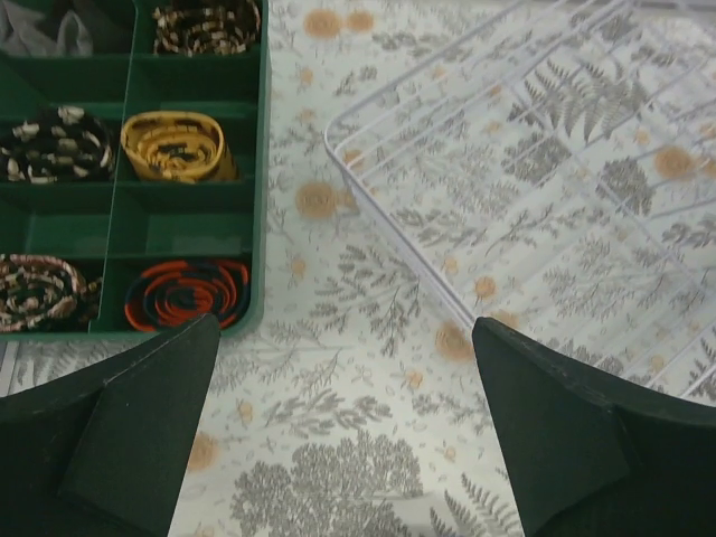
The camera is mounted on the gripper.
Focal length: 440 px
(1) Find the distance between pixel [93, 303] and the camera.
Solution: 0.329 meters.
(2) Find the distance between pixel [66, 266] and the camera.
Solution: 0.325 meters.
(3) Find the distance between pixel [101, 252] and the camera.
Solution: 0.396 meters.
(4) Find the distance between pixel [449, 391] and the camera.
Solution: 0.376 meters.
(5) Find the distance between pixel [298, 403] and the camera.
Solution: 0.371 meters.
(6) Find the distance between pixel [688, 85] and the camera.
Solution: 0.458 meters.
